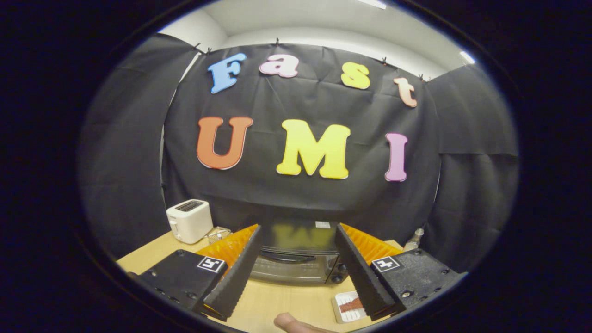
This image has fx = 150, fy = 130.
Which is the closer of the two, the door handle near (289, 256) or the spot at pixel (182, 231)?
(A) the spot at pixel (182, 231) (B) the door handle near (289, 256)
(B) the door handle near (289, 256)
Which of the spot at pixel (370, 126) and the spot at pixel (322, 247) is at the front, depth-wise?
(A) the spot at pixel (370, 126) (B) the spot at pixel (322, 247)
(B) the spot at pixel (322, 247)
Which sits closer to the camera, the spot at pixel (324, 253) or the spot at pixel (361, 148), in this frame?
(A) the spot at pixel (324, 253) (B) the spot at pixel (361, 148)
(A) the spot at pixel (324, 253)
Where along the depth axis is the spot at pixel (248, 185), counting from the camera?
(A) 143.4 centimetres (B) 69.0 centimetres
(B) 69.0 centimetres
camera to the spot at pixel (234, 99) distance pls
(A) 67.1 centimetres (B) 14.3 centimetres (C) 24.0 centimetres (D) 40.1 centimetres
(A) 67.1 centimetres
